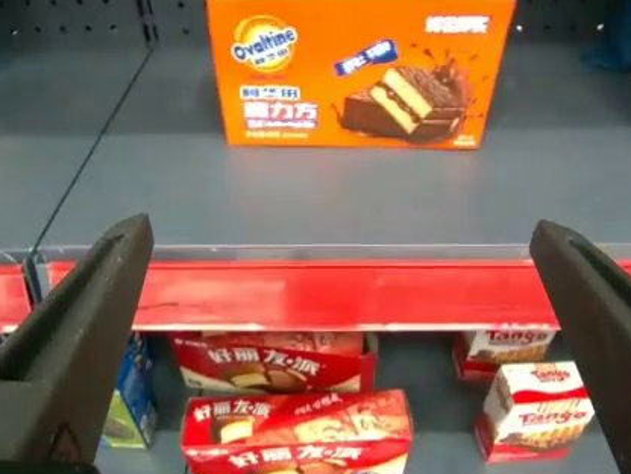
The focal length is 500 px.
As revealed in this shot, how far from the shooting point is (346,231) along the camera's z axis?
0.944 ft

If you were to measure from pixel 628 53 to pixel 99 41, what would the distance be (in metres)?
0.482

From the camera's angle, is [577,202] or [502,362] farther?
[502,362]

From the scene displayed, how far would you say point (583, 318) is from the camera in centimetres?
9.8

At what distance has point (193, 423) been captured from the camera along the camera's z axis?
0.502 meters

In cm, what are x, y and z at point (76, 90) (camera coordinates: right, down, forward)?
(-20.3, -12.4, 42.0)

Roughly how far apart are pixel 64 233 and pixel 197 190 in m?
0.083

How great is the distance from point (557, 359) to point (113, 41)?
0.607m

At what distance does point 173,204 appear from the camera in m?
0.310

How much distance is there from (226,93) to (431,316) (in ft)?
0.663

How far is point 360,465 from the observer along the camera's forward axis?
0.520 meters

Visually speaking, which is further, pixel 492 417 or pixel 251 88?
pixel 492 417

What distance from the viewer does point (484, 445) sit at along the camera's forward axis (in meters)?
0.571

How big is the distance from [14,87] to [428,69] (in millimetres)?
348

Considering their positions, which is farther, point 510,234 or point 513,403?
point 513,403

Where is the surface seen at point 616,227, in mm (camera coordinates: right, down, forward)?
(172, -6, 285)

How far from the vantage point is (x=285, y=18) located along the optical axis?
320 millimetres

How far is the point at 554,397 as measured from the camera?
509 mm

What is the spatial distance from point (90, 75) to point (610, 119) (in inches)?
16.94

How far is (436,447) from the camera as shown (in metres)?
0.576

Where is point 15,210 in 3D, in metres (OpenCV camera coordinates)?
(-0.186, -0.016, 0.305)
